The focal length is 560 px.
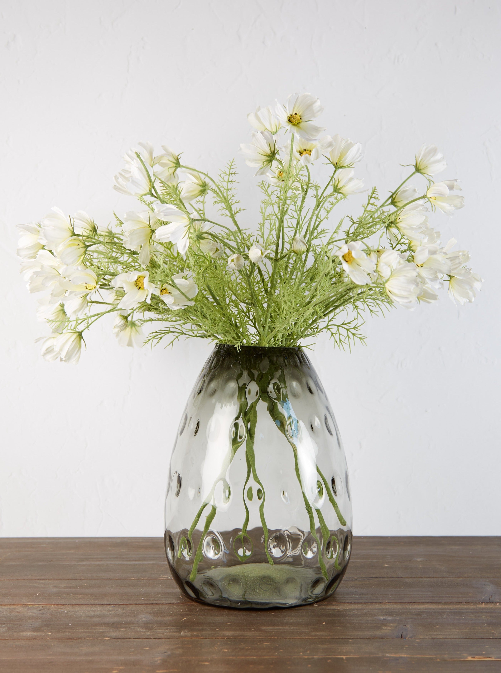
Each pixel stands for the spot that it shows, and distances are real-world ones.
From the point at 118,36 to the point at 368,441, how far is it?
842 millimetres

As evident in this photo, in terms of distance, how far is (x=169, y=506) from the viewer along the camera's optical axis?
759 millimetres

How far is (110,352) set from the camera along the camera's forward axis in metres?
1.00

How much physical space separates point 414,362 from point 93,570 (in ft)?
2.11

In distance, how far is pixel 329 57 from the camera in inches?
38.5

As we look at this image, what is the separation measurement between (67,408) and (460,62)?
0.93 m

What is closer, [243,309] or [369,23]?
[243,309]

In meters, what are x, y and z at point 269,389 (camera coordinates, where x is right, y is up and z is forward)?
(0.02, -0.07, 0.73)

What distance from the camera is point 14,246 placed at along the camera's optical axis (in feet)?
3.23

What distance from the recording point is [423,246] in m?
0.67

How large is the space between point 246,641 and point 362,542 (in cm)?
39

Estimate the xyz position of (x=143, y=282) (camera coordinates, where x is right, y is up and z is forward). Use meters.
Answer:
(-0.13, 0.06, 0.66)

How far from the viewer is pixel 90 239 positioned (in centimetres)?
68

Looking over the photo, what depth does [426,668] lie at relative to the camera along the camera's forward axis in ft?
2.02

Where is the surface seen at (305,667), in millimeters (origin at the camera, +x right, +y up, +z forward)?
(60, -366, 617)

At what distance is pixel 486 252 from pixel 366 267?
0.50 m

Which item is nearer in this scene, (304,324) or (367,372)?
(304,324)

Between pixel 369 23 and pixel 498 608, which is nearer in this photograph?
pixel 498 608

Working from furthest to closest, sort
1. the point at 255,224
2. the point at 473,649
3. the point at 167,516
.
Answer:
the point at 255,224, the point at 167,516, the point at 473,649

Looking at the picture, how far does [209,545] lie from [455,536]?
54 cm

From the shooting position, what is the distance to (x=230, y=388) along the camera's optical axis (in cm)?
73

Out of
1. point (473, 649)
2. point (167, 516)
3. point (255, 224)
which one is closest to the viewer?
point (473, 649)

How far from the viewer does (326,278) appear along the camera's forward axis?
0.71 meters
